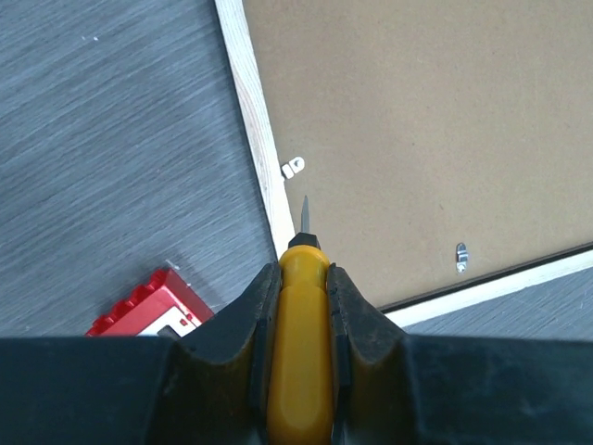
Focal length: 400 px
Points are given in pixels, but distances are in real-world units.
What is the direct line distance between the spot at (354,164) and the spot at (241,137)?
7.8 centimetres.
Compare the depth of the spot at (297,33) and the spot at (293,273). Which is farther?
The spot at (297,33).
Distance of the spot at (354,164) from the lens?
27.4 centimetres.
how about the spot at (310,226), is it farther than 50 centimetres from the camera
No.
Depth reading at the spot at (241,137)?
26.3 centimetres.
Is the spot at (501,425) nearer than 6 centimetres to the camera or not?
Yes.
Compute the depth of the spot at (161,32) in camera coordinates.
24.2 centimetres.
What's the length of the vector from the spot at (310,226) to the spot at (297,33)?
12.5 centimetres.
